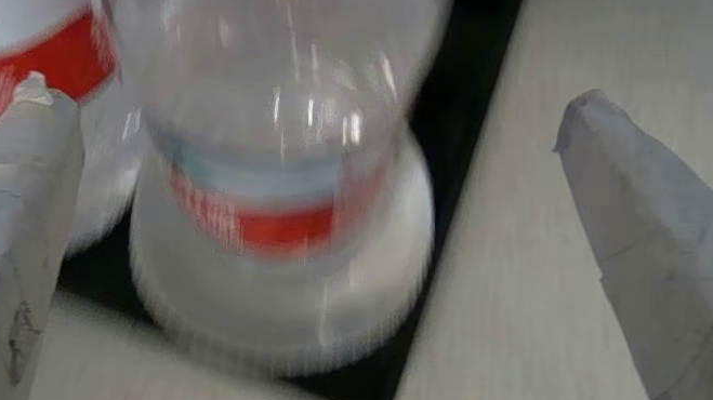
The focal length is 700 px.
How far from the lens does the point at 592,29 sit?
29.4 centimetres

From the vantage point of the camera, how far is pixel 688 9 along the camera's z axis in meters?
0.300

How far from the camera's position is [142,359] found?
232 mm

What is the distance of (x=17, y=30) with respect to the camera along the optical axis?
6.07 inches

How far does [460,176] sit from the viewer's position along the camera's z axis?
0.859 ft

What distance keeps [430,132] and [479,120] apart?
0.79 inches

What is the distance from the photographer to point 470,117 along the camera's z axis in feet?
0.879

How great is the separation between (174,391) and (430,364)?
86mm

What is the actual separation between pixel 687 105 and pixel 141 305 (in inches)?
8.60

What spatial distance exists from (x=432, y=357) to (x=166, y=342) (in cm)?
9.0

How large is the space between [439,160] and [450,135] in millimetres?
11

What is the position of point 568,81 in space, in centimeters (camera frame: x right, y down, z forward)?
(8.2, -4.7, 28.6)

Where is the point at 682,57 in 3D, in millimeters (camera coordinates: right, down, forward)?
(127, -57, 292)

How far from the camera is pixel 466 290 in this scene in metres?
0.252

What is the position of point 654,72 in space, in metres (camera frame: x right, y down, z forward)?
(0.115, -0.050, 0.289)

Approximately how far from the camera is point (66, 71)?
17.7 cm

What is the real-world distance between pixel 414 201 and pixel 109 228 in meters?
0.107

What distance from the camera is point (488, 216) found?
0.263 m

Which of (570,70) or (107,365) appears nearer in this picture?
(107,365)
